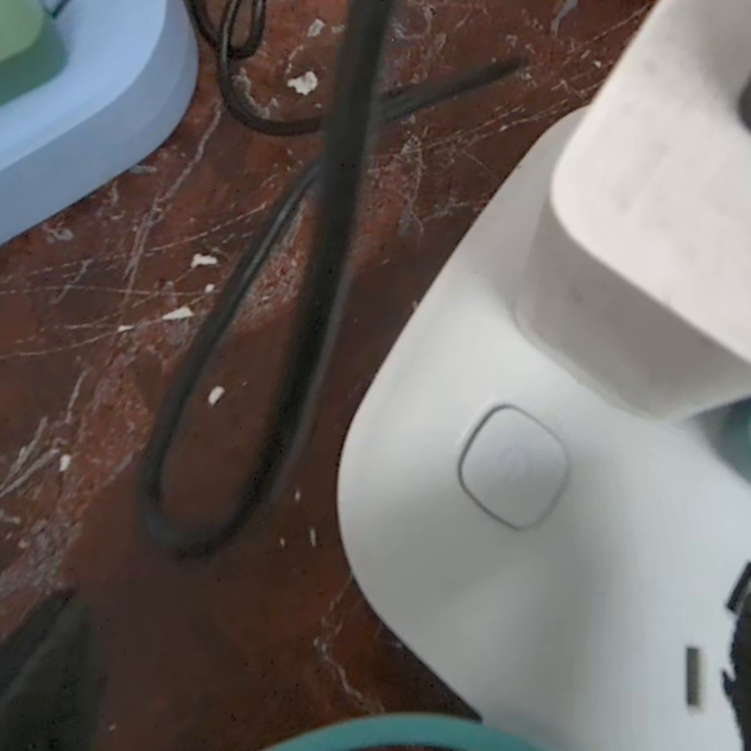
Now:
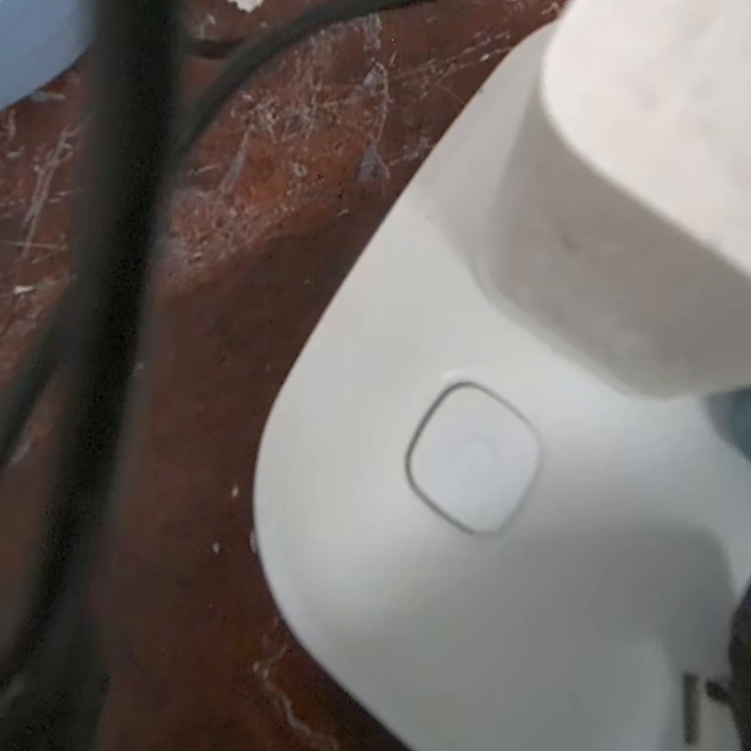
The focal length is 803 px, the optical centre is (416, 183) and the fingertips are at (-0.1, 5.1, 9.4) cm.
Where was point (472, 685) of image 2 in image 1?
[514, 649]
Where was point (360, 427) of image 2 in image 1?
[420, 441]
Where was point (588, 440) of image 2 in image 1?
[606, 452]
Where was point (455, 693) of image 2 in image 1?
[501, 656]
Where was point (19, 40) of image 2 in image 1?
[126, 129]
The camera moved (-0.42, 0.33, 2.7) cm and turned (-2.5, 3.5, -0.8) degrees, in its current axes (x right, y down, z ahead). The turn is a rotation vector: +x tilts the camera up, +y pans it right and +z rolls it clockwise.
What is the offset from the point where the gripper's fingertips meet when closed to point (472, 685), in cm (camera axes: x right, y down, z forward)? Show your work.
Same point in image 1: (514, 649)
Lens distortion: small
Corrected for the turn = (514, 649) rotated by (2.5, -3.5, 0.8) degrees = (457, 602)
Parallax in y = 602 - 685 = -83 px
Pixels from centre = 602 - 183 = 419 px
Depth = (focal length · move down - pixels from centre · move ahead) / parallax = (803 · 0.33 - 419 · 2.7) / (-83) = (264.99 - 1131.3) / (-83) = -866.31 / (-83) = 10.4 cm
Right of the camera ≈ 0.7 cm
Down from the camera ≈ 6.1 cm
Offset = (right, down, depth) - fingertips = (0.7, 6.1, 10.4) - (-0.1, 5.1, 9.4) = (0.8, 1.0, 1.0) cm
Would closing now pinch that exact spot? maybe
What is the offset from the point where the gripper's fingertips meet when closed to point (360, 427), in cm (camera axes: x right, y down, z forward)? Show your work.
Same point in image 1: (420, 441)
Lens distortion: small, but non-square pixels can throw off triangulation
Depth by eye ≈ 10.4 cm
Right of the camera ≈ -0.7 cm
Down from the camera ≈ 3.0 cm
Offset = (right, down, depth) - fingertips = (-0.7, 3.0, 10.4) - (-0.1, 5.1, 9.4) = (-0.6, -2.1, 1.0) cm
Would closing now pinch that exact spot? no
